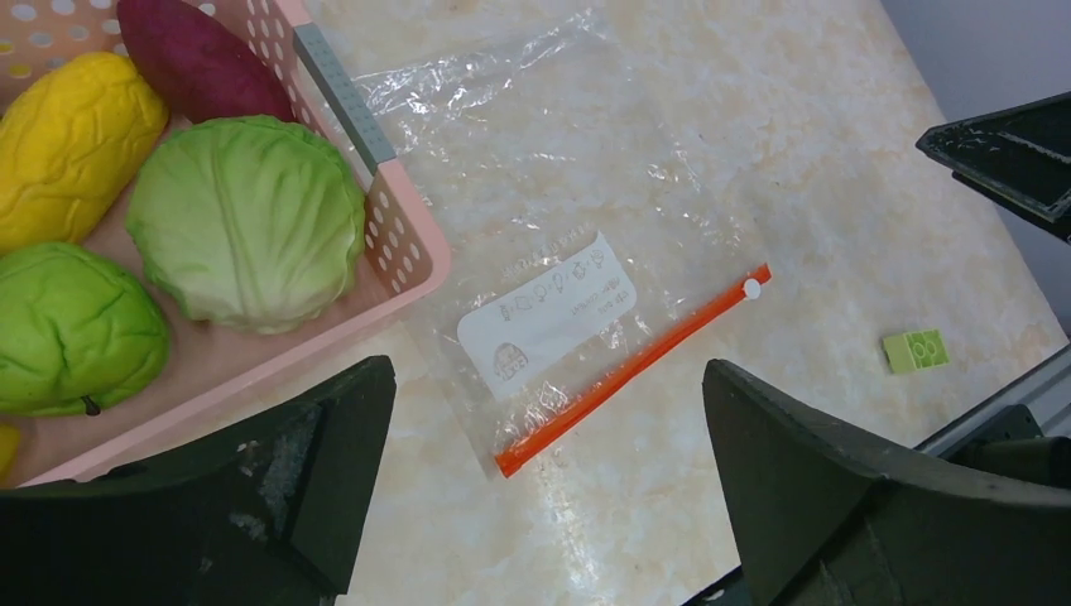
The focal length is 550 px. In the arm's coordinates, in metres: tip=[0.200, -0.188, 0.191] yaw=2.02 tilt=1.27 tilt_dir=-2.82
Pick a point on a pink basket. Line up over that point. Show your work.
Pink basket: at (61, 438)
Spot straight below the gripper: (426, 445)
Error right in the image: about -0.164 m
Error up in the image: about -0.005 m
Image right, in the arm's axes = (cos(yaw), sin(yaw)) = (cos(2.02), sin(2.02)) = (-0.434, 0.901)
Image up, in the arm's axes = (-sin(yaw), cos(yaw)) = (-0.901, -0.434)
Move = error right * image right + error up * image up = -0.164 * (-0.434, 0.901) + (-0.005) * (-0.901, -0.434) = (0.076, -0.146) m
New position = tip + move = (0.200, -0.188) + (0.076, -0.146) = (0.276, -0.334) m
Length of the move = sqrt(0.076^2 + (-0.146)^2) = 0.165 m
Already lined up (within 0.02 m)? 0.165 >= 0.02, so no
